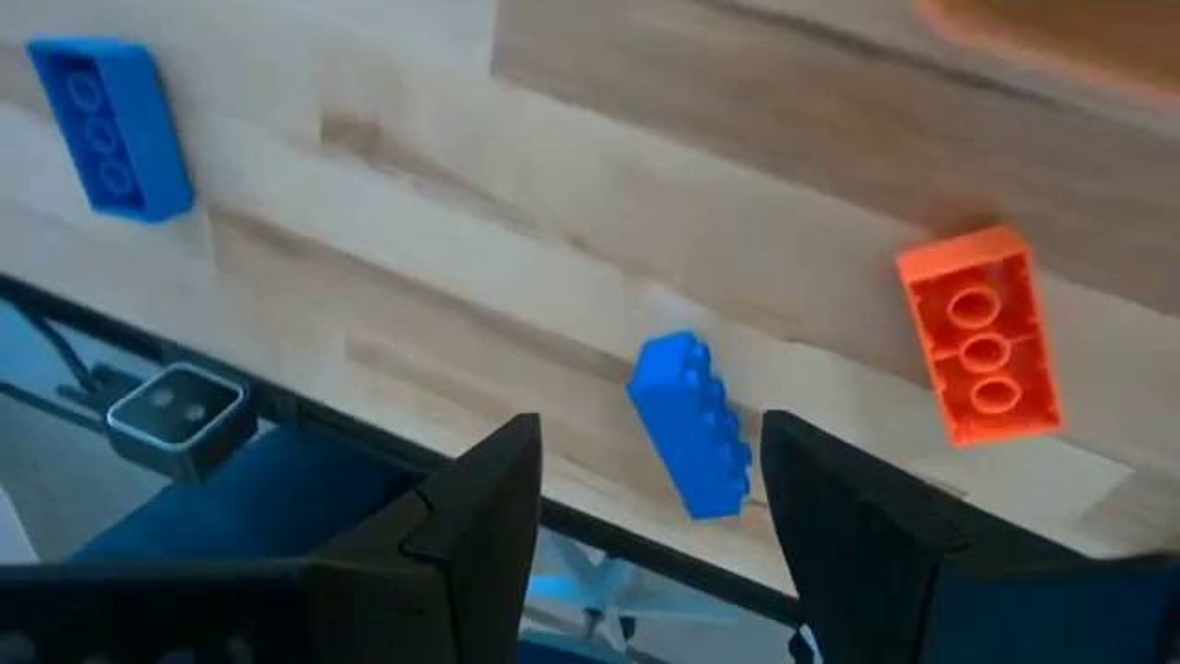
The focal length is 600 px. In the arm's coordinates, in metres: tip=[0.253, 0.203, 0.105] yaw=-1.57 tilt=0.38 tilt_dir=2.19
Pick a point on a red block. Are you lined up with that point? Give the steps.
Red block: at (965, 273)
Where the gripper would land: (740, 215)
Offset right in the image ~ 0.067 m
Offset up in the image ~ -0.005 m
Image right, in the arm's axes = (cos(yaw), sin(yaw)) = (cos(-1.57), sin(-1.57)) = (0.001, -1.000)
Image up, in the arm's axes = (-sin(yaw), cos(yaw)) = (1.000, 0.001)
Move = offset right * image right + offset up * image up = 0.067 * (0.001, -1.000) + (-0.005) * (1.000, 0.001) = (-0.005, -0.067) m
Goal = tip + move = (0.253, 0.203) + (-0.005, -0.067) = (0.248, 0.136) m
Distance to move = sqrt((-0.005)**2 + (-0.067)**2) = 0.067 m
Lined up (within 0.02 m)? 0.067 >= 0.02, so no
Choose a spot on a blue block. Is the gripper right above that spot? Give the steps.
Blue block: at (100, 82)
Where the gripper would land: (740, 215)
Offset right in the image ~ -0.228 m
Offset up in the image ~ 0.034 m
Image right, in the arm's axes = (cos(yaw), sin(yaw)) = (cos(-1.57), sin(-1.57)) = (0.001, -1.000)
Image up, in the arm's axes = (-sin(yaw), cos(yaw)) = (1.000, 0.001)
Move = offset right * image right + offset up * image up = -0.228 * (0.001, -1.000) + 0.034 * (1.000, 0.001) = (0.034, 0.228) m
Goal = tip + move = (0.253, 0.203) + (0.034, 0.228) = (0.287, 0.431) m
Distance to move = sqrt(0.034**2 + 0.228**2) = 0.231 m
Lined up (within 0.02 m)? 0.231 >= 0.02, so no
